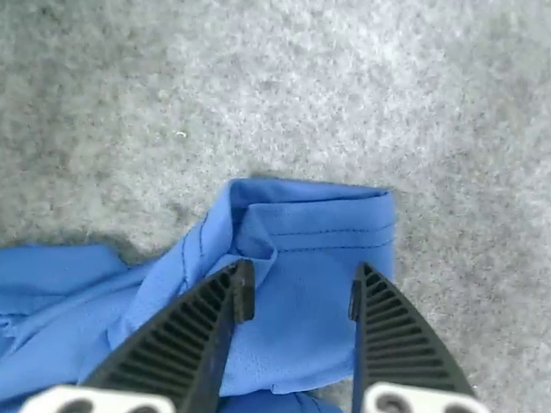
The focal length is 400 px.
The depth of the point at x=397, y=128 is 150mm.
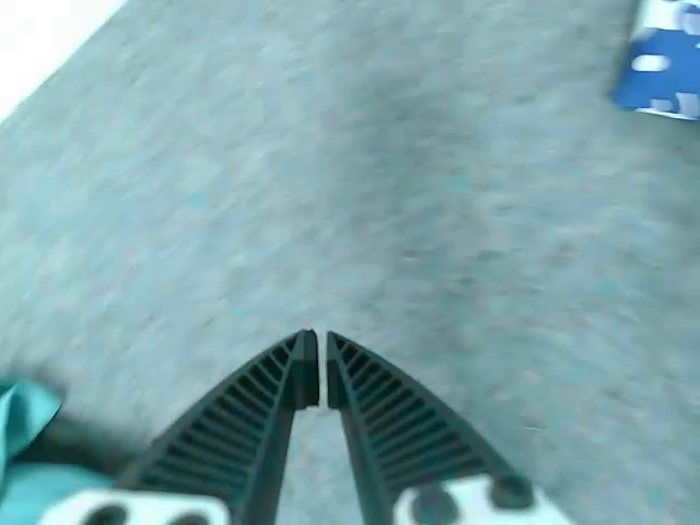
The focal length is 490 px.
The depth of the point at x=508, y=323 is 290mm.
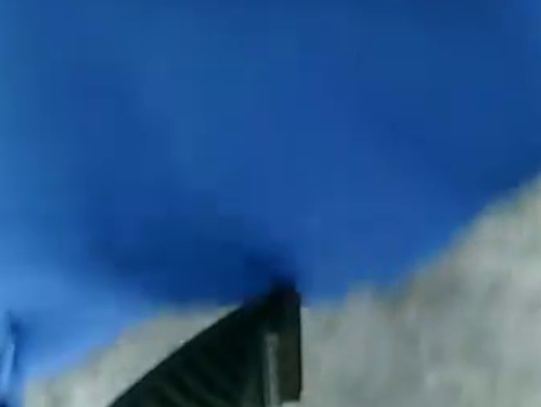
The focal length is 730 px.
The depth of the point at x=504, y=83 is 126mm.
